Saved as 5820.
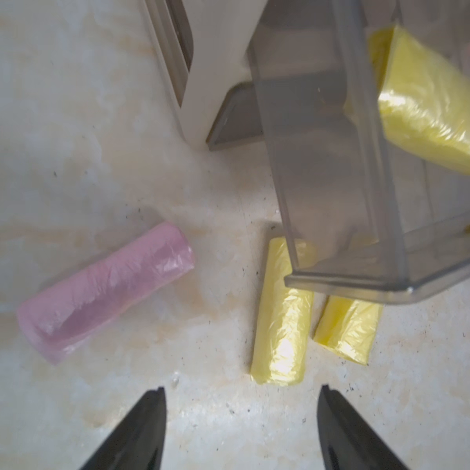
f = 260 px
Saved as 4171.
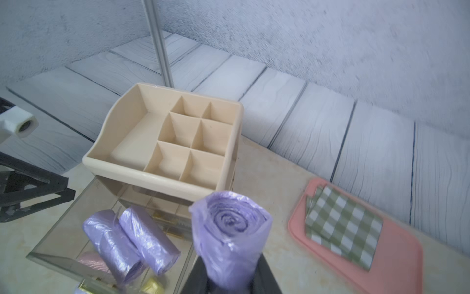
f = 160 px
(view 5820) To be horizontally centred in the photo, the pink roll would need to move right.
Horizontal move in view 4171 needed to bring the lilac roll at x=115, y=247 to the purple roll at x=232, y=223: right.
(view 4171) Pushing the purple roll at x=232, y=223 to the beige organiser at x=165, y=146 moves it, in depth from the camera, farther
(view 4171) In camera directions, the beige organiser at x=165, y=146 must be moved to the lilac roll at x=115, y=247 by 0.058 metres left, 0.128 metres down and 0.026 metres back.
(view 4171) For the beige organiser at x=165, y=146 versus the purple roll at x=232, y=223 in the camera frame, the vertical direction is up.
